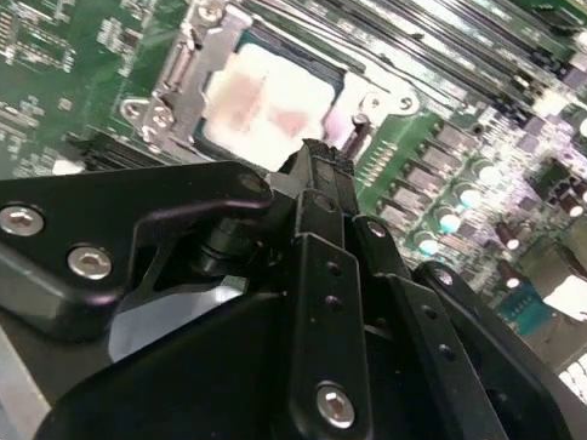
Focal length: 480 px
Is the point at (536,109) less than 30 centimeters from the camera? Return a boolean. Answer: True
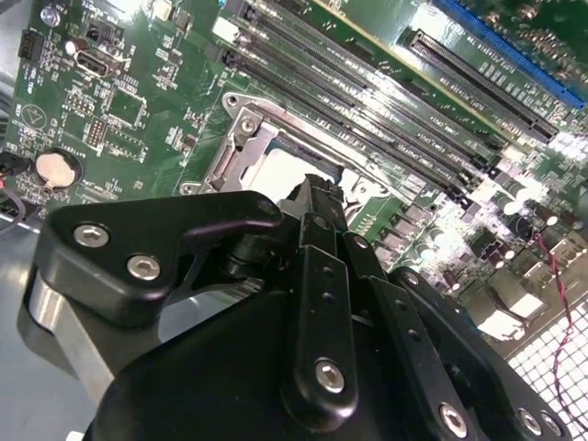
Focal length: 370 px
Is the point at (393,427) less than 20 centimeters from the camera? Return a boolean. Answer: True
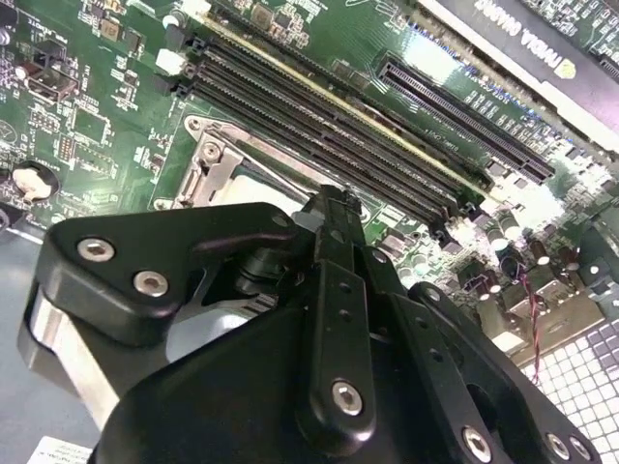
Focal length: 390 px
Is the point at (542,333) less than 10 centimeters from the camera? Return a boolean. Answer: False
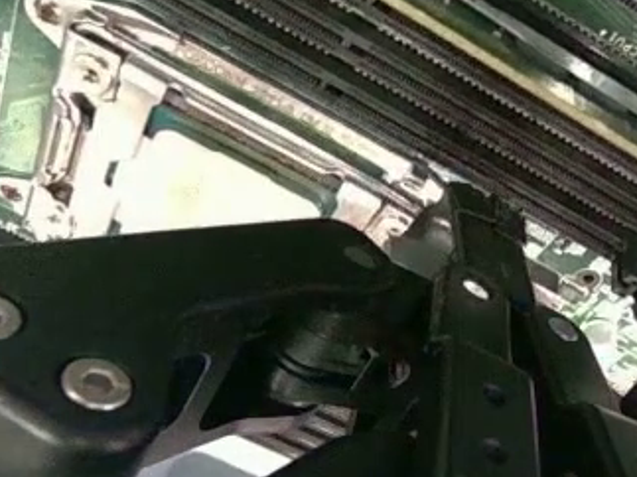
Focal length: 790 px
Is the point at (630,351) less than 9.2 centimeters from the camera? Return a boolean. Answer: False
